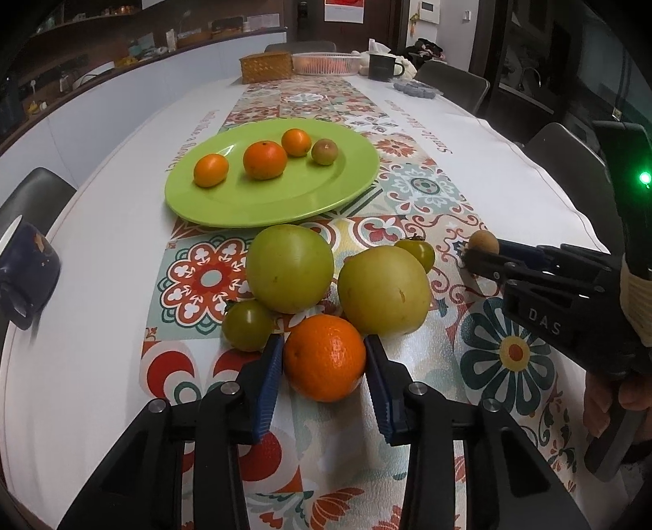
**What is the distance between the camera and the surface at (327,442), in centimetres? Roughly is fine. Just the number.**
10

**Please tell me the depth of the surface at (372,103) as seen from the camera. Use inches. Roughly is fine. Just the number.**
17

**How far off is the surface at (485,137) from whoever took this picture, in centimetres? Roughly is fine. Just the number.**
39

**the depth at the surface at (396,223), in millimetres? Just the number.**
202

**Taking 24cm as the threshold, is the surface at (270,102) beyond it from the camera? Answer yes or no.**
yes

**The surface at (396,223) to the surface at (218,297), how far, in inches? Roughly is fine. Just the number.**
6

